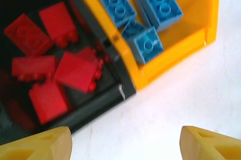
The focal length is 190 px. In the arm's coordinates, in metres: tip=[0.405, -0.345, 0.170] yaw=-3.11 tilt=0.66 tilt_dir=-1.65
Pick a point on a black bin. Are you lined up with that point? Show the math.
Black bin: at (94, 112)
Going straight down, the gripper lands at: (115, 117)
Error right in the image ≈ -0.025 m
Error up in the image ≈ 0.009 m
Image right, in the arm's axes = (cos(yaw), sin(yaw)) = (cos(-3.11), sin(-3.11)) = (-1.000, -0.032)
Image up, in the arm's axes = (-sin(yaw), cos(yaw)) = (0.032, -1.000)
Move = error right * image right + error up * image up = -0.025 * (-1.000, -0.032) + 0.009 * (0.032, -1.000) = (0.025, -0.008) m
Goal = tip + move = (0.405, -0.345) + (0.025, -0.008) = (0.430, -0.353) m
Length of the move = sqrt(0.025^2 + (-0.008)^2) = 0.026 m
Lined up (within 0.02 m)? 0.026 >= 0.02, so no
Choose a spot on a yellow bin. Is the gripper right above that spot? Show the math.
Yellow bin: at (211, 2)
Going straight down, the gripper lands at: (115, 117)
Error right in the image ≈ 0.099 m
Error up in the image ≈ 0.121 m
Image right, in the arm's axes = (cos(yaw), sin(yaw)) = (cos(-3.11), sin(-3.11)) = (-1.000, -0.032)
Image up, in the arm's axes = (-sin(yaw), cos(yaw)) = (0.032, -1.000)
Move = error right * image right + error up * image up = 0.099 * (-1.000, -0.032) + 0.121 * (0.032, -1.000) = (-0.095, -0.124) m
Goal = tip + move = (0.405, -0.345) + (-0.095, -0.124) = (0.310, -0.469) m
Length of the move = sqrt((-0.095)^2 + (-0.124)^2) = 0.156 m
Lined up (within 0.02 m)? 0.156 >= 0.02, so no
